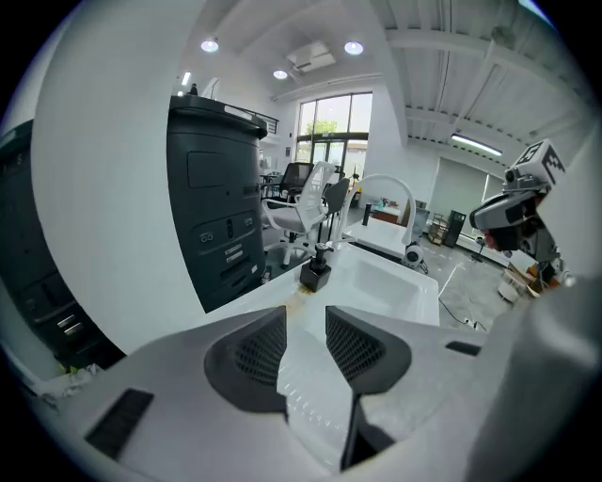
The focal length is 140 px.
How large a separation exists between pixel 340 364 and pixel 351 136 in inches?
231.10

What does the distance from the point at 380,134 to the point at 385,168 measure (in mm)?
1164

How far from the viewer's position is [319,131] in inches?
188.35

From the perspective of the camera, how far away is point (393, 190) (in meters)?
4.023

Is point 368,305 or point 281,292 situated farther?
point 368,305

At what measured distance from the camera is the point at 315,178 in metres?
0.963

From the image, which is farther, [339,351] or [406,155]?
[406,155]

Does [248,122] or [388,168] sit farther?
[388,168]

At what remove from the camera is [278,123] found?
5.163 m

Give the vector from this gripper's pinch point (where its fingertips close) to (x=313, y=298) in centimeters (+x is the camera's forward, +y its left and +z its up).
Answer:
(27.2, -2.1, -11.5)

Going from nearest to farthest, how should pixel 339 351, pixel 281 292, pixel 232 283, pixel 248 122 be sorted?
pixel 339 351 → pixel 281 292 → pixel 248 122 → pixel 232 283

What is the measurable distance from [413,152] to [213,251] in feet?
17.873

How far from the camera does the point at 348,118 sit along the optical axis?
4038 millimetres

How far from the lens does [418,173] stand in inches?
137.33

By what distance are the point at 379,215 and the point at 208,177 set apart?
2285 millimetres

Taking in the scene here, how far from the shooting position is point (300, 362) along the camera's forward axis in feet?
0.708

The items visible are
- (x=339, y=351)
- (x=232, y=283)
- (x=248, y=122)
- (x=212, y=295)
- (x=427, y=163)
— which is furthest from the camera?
(x=427, y=163)

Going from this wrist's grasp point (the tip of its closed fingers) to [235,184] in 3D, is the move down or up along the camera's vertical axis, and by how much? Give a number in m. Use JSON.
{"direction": "up", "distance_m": 0.281}

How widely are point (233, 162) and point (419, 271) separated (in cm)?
284.4

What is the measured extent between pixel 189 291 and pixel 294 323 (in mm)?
235

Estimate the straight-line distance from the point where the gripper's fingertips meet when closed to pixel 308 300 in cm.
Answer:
28.7

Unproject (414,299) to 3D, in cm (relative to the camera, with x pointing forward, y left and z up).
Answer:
(41.5, -40.2, -22.0)

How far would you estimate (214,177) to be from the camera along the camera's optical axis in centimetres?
44.2

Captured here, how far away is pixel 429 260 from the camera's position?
2.463 meters

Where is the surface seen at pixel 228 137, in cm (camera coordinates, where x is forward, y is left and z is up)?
(42.7, 28.1, 37.9)

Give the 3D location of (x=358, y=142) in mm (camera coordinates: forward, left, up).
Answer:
(4217, -1936, 3382)

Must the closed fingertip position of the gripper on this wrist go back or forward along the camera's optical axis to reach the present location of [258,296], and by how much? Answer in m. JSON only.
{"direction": "forward", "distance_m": 0.225}
